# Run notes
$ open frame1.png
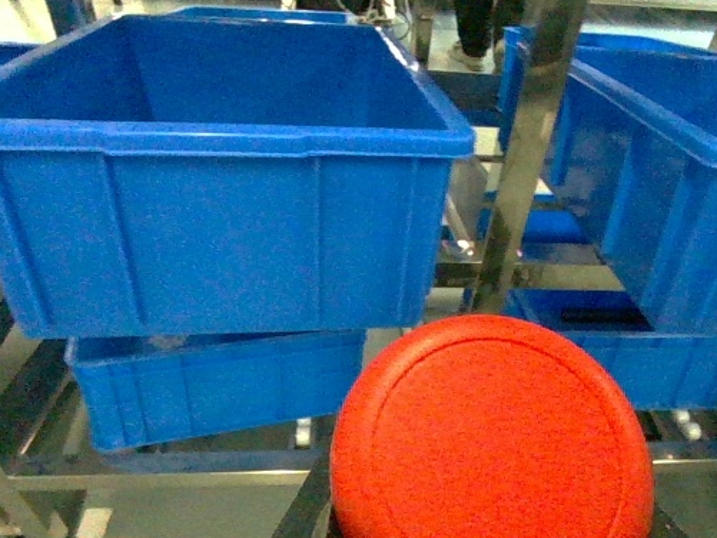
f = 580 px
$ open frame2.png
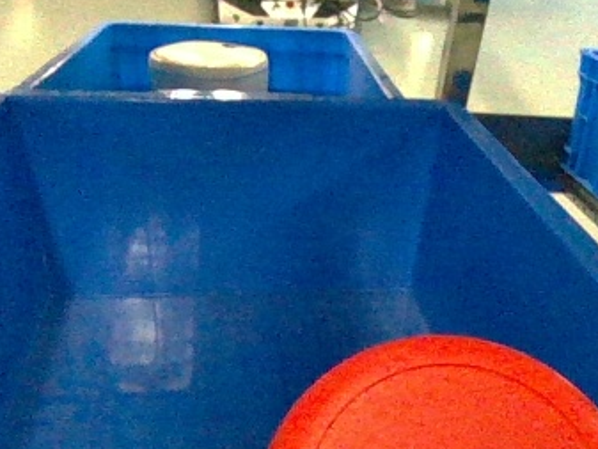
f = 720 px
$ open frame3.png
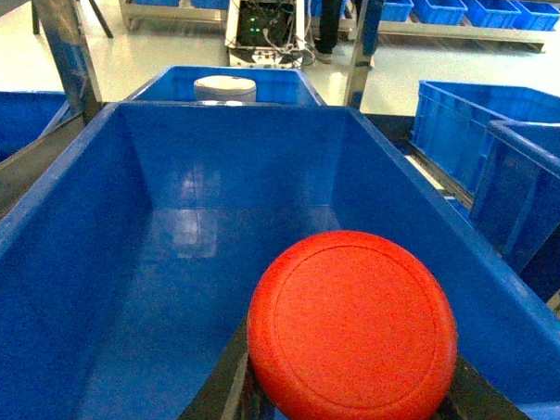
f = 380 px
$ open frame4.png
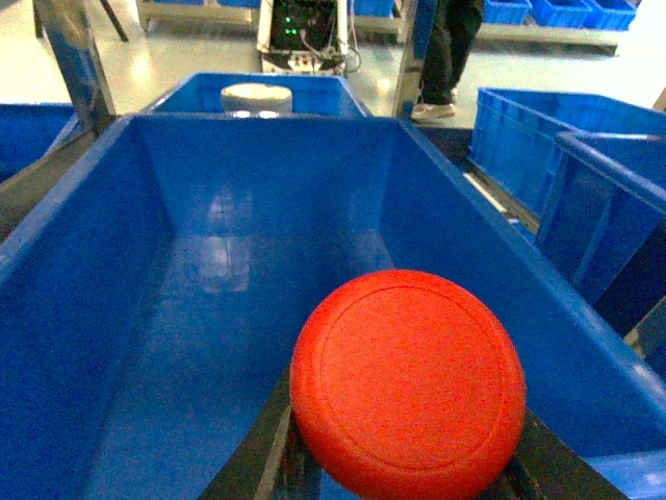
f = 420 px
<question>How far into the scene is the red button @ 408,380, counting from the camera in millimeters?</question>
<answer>64 millimeters.</answer>
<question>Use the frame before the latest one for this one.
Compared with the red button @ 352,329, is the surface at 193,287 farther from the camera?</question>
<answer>Yes.</answer>
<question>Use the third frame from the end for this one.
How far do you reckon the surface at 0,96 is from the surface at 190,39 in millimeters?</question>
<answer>473 millimeters.</answer>
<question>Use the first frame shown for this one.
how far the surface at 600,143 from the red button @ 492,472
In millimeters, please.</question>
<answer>612 millimeters.</answer>
